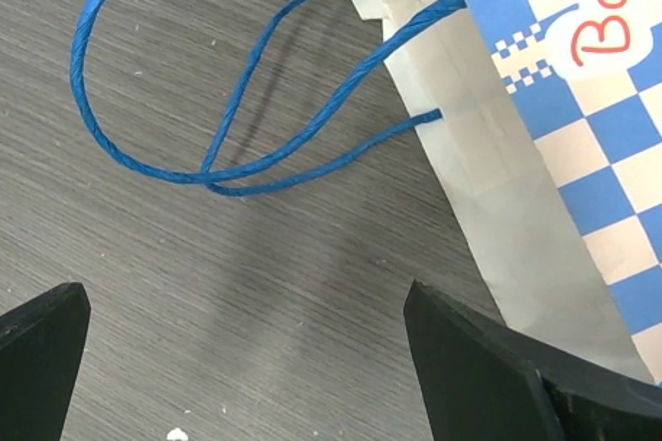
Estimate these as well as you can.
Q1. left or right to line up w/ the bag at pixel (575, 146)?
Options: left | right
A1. right

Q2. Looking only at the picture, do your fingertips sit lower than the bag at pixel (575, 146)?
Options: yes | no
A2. yes

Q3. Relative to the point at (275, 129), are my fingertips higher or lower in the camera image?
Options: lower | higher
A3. lower

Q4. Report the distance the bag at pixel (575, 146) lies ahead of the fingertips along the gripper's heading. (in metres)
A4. 0.016 metres.

